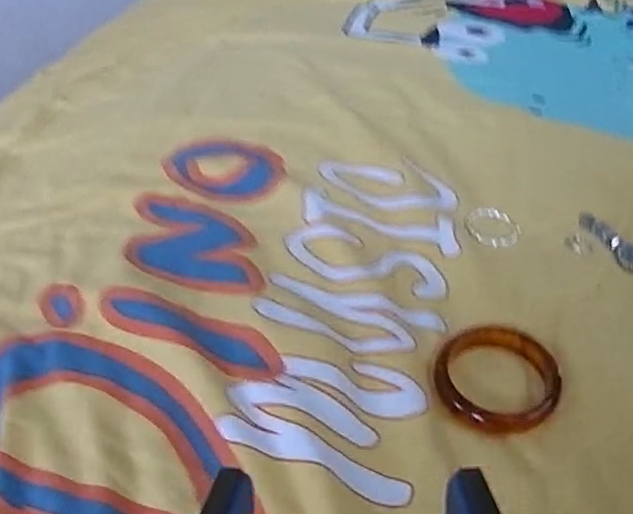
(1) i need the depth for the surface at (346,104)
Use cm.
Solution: I'd estimate 54 cm.
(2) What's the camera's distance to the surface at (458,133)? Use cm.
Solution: Somewhere near 50 cm.
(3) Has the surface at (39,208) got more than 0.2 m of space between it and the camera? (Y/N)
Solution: Y
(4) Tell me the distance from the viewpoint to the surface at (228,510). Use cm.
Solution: It's 10 cm away.
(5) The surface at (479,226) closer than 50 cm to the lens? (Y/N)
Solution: Y
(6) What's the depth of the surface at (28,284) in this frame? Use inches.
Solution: About 15 in.
